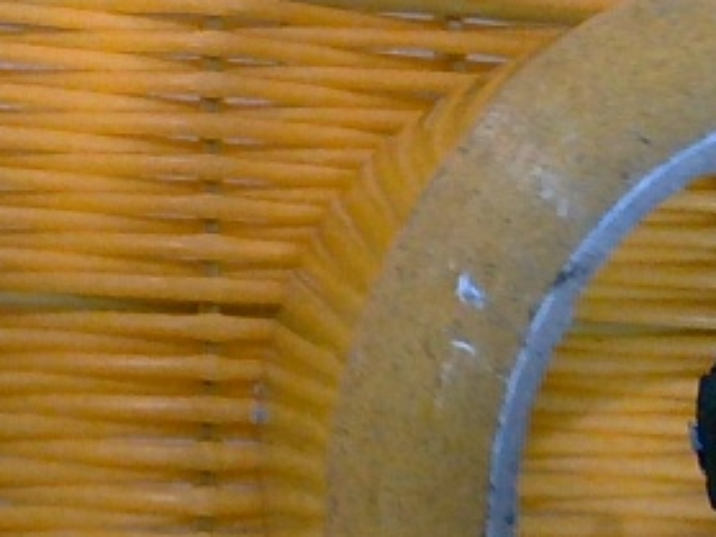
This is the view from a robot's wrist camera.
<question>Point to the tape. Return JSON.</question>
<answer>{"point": [445, 381]}</answer>
